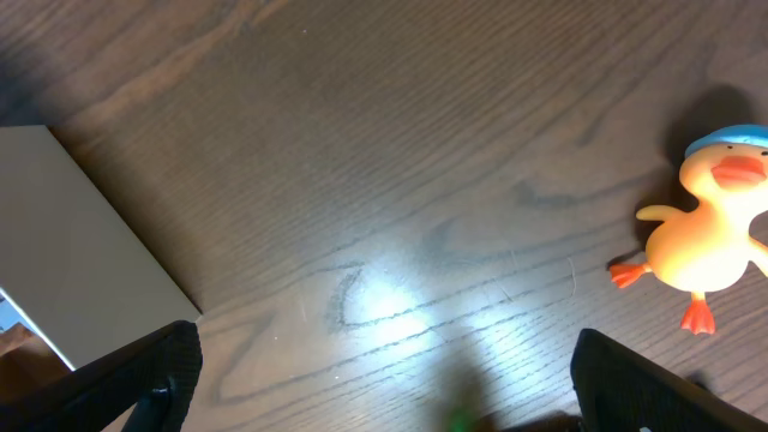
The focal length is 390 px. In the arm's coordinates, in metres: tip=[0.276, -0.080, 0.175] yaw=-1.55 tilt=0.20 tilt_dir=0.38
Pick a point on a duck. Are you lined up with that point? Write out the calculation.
Duck: at (702, 247)
Where the gripper would land: (400, 199)
Error right in the image ≈ 0.182 m
Error up in the image ≈ -0.017 m
Image right, in the arm's axes = (cos(yaw), sin(yaw)) = (cos(-1.55), sin(-1.55)) = (0.021, -1.000)
Image up, in the arm's axes = (-sin(yaw), cos(yaw)) = (1.000, 0.021)
Move = error right · image right + error up · image up = 0.182 · (0.021, -1.000) + (-0.017) · (1.000, 0.021) = (-0.013, -0.182) m
New position = tip + move = (0.276, -0.080) + (-0.013, -0.182) = (0.263, -0.262) m
Distance to move = √((-0.013)² + (-0.182)²) = 0.182 m
Lined up (within 0.02 m)? 0.182 ≥ 0.02, so no
